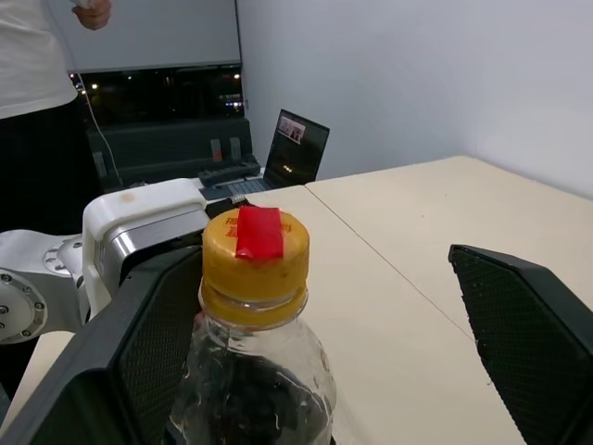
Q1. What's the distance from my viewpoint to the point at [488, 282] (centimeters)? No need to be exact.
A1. Looking through the camera, the point at [488, 282] is about 8 cm away.

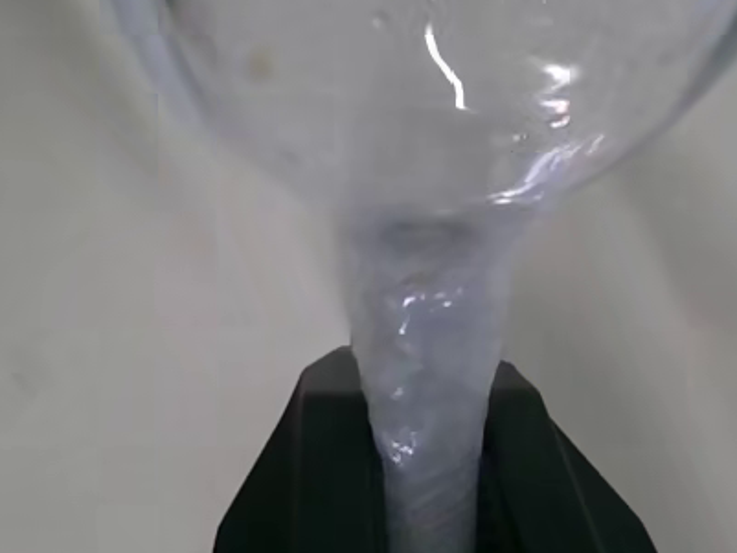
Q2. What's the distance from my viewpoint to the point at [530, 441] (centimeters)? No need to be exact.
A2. Looking through the camera, the point at [530, 441] is about 7 cm away.

